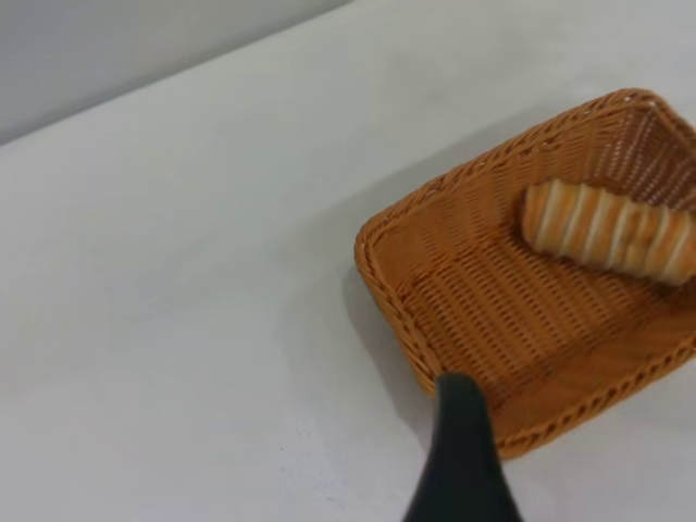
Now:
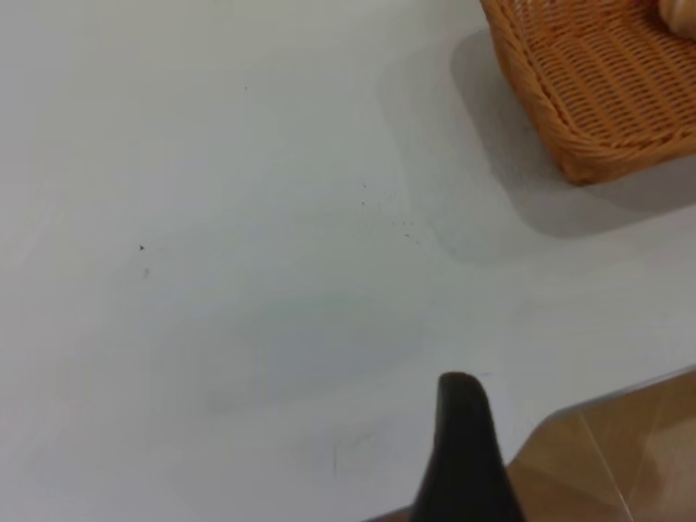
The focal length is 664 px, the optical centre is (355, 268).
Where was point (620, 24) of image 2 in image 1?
[491, 243]
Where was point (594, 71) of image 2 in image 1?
[474, 301]
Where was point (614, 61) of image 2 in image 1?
[491, 287]
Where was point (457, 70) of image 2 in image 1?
[350, 302]
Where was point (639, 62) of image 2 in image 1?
[511, 284]
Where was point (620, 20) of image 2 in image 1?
[490, 239]
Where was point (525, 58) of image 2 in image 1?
[419, 351]
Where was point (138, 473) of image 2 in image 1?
out of view
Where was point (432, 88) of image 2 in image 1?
[330, 326]
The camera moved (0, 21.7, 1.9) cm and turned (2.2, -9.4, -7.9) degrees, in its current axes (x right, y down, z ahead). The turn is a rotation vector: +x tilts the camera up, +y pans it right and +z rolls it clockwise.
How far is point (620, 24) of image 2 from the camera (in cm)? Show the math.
In image 1: (491, 243)
Lens distortion: small
With the camera's turn undone = (491, 243) rotated by (-2.2, 9.4, 7.9) degrees = (610, 296)
Parallax in y = 296 − 24 = 272 px
Pixels from centre = 296 − 268 = 28 px
Depth = (focal length × move down − pixels from centre × move ahead) / parallax = (664 × 21.7 − 28 × 1.9) / 272 = (14408.8 − 53.2) / 272 = 14355.6 / 272 = 52.8 cm
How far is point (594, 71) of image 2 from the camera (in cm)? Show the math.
In image 1: (474, 301)
Lens distortion: small
With the camera's turn undone = (474, 301) rotated by (-2.2, 9.4, 7.9) degrees = (583, 353)
Parallax in y = 353 − 71 = 282 px
Pixels from centre = 353 − 268 = 85 px
Depth = (focal length × move down − pixels from centre × move ahead) / parallax = (664 × 21.7 − 85 × 1.9) / 282 = (14408.8 − 161.5) / 282 = 14247.3 / 282 = 50.5 cm
